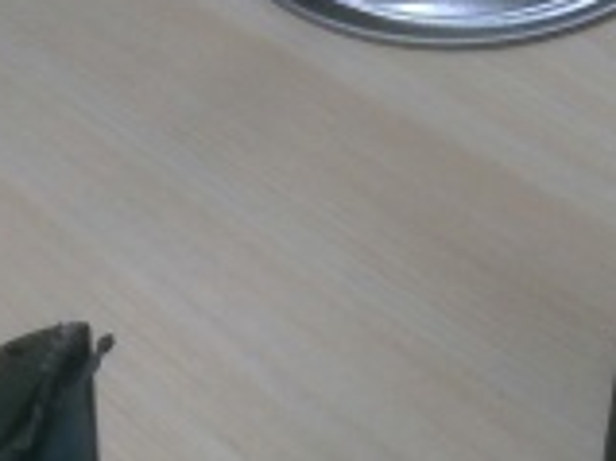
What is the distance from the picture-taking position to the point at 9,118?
0.776 feet

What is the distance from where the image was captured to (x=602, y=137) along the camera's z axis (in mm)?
215

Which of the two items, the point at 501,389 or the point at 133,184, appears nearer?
the point at 501,389

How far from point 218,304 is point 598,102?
0.11 m

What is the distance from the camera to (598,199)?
0.668 feet

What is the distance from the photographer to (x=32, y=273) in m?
0.20

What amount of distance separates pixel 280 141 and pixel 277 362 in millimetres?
65

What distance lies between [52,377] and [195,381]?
0.10 metres

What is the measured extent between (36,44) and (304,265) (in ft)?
0.38

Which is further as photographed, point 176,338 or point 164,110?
point 164,110

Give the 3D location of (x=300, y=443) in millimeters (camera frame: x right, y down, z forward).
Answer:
(-2, 44, 172)

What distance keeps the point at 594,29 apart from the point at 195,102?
110 mm

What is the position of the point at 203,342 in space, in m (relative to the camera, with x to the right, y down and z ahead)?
(-0.024, 0.025, 0.188)

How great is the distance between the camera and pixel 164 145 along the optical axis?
22.6cm

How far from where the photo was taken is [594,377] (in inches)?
6.92

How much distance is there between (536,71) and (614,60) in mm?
20

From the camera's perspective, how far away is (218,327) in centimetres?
19.0

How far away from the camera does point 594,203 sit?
203 millimetres

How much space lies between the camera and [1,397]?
0.08m

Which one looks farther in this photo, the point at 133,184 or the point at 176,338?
the point at 133,184

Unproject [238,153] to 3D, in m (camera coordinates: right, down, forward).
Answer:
(-0.018, -0.020, 0.222)
